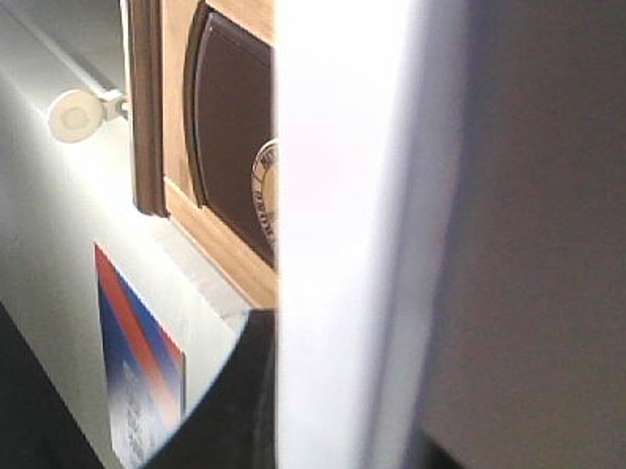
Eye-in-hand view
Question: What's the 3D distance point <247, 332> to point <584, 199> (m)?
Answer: 0.288m

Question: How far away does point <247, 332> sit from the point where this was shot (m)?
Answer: 0.107m

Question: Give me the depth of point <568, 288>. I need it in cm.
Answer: 37.4cm

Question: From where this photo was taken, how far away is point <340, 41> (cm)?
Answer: 6.1cm

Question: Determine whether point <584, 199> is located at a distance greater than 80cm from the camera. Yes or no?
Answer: no

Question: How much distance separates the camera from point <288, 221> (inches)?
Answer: 3.0in

